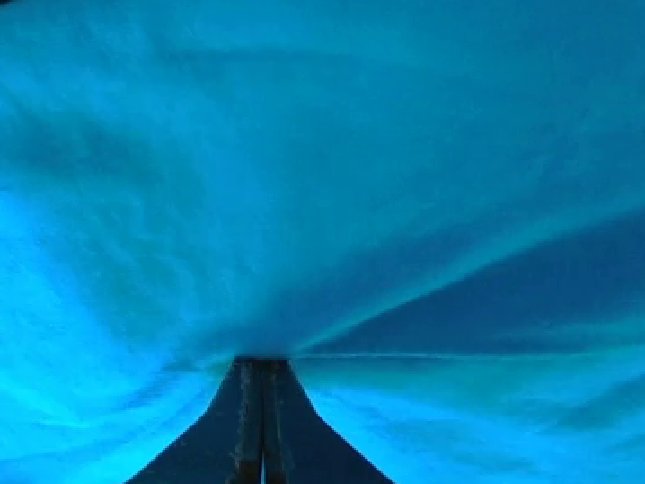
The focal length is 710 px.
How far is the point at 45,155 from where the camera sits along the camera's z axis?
112mm

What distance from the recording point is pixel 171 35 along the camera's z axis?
9.9cm

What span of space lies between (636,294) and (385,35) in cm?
6.3

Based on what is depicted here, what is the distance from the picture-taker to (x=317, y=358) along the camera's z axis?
0.141 m

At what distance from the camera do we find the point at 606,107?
0.102m

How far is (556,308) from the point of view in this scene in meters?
0.126

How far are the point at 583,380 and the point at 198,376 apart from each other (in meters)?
0.077

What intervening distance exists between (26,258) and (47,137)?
2.8cm

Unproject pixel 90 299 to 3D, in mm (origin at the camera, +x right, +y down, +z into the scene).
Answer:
(-45, 11, 133)

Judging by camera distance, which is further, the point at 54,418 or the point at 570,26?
the point at 54,418

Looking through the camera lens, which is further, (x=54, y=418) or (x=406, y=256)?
(x=54, y=418)

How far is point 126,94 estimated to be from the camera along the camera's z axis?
0.344 feet

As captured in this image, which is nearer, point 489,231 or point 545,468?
point 489,231

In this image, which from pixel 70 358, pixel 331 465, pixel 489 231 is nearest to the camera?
pixel 331 465

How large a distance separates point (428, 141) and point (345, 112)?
1.3cm

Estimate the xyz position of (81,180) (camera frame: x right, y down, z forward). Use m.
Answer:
(-0.040, -0.010, 0.115)

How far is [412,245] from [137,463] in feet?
0.320

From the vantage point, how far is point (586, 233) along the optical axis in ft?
0.383

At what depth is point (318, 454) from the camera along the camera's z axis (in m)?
0.092

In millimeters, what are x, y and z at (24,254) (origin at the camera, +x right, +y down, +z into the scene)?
(-55, 2, 126)

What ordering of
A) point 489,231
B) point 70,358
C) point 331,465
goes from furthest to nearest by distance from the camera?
point 70,358 > point 489,231 > point 331,465

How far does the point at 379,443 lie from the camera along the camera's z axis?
16.0 cm
